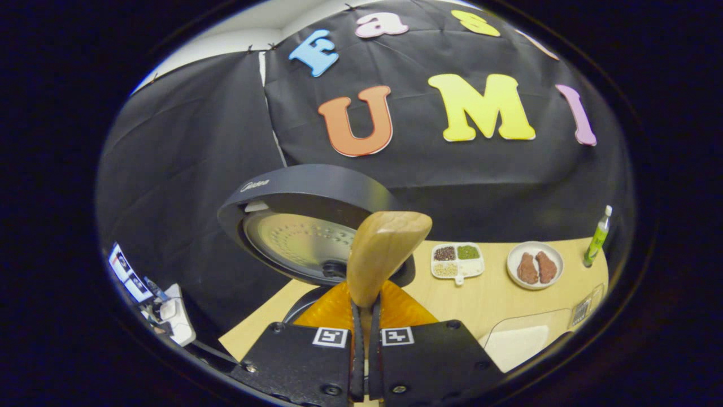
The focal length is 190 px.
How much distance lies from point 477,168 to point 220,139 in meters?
1.203

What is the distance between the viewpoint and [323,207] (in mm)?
104

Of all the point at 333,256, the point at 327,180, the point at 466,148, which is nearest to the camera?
the point at 327,180

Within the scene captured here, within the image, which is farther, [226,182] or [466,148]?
[226,182]

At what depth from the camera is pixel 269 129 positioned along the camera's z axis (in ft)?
2.386

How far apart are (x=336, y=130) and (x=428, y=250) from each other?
0.601m

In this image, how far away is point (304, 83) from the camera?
1.966ft

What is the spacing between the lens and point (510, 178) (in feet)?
1.594

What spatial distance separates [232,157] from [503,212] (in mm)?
1262

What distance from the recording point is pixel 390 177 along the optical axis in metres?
0.680

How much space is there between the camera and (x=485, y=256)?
0.451 m

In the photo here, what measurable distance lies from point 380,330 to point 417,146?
25.45 inches

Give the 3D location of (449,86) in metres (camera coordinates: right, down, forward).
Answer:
(0.318, -0.490, 0.449)

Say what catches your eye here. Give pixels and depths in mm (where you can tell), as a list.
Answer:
- small white tray (457, 260): 465 mm
- green bottle (597, 237)
- white plate (535, 265)

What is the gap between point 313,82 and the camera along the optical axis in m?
0.580

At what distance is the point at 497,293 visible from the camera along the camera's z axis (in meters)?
0.310

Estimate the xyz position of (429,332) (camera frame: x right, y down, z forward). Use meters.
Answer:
(0.031, 0.064, 0.059)

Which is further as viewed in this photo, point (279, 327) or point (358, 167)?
point (358, 167)
